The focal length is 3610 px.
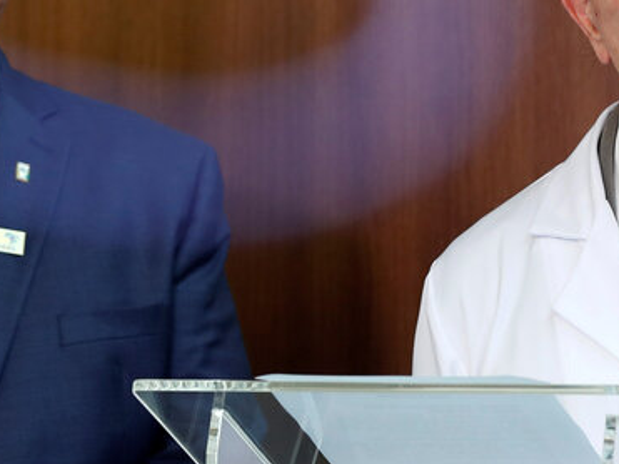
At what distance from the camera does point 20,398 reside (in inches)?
225

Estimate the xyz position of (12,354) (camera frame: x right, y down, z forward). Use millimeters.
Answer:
(-471, 194, 5741)

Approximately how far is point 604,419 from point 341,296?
9.16 feet

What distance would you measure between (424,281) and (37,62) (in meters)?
0.80

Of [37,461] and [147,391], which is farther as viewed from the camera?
[37,461]

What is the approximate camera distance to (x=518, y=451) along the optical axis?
337 centimetres

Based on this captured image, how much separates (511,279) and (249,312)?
93 centimetres

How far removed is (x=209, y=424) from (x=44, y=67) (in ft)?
8.88

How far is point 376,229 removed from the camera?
6079 millimetres

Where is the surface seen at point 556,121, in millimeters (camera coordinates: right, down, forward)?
(410, -184, 5982)

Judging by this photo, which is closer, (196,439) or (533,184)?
(196,439)

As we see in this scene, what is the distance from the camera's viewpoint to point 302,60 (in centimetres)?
611

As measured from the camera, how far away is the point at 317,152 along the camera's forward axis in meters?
6.12

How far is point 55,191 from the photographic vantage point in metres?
5.95

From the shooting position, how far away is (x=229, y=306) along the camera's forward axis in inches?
235

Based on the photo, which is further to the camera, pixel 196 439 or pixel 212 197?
pixel 212 197

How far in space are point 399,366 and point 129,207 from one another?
0.52 m

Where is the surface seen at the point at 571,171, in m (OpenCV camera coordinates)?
(0.39, -0.09, 5.35)

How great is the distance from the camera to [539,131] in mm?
5991

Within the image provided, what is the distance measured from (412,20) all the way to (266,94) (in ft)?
0.95

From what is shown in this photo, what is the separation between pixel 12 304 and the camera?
5.77m
